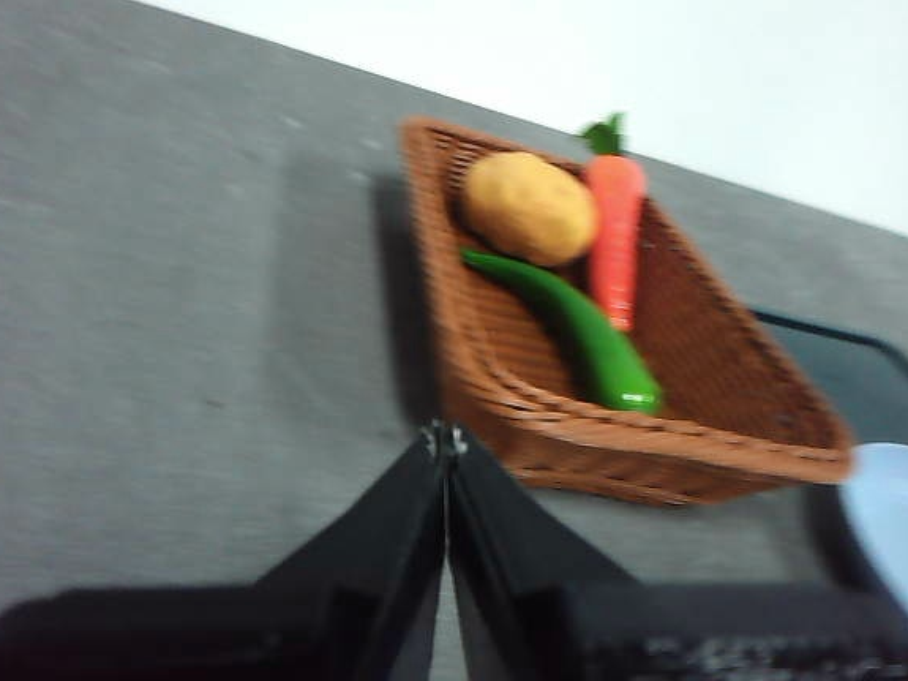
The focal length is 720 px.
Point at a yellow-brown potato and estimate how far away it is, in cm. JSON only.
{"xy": [526, 206], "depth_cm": 44.8}
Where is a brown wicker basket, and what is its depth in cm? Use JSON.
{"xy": [719, 444], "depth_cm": 27.8}
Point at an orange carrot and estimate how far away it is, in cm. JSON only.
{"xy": [615, 234], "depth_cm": 46.0}
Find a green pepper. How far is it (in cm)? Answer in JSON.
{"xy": [577, 331], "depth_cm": 37.9}
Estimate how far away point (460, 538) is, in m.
0.105
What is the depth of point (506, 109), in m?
0.813
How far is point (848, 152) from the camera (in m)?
0.925
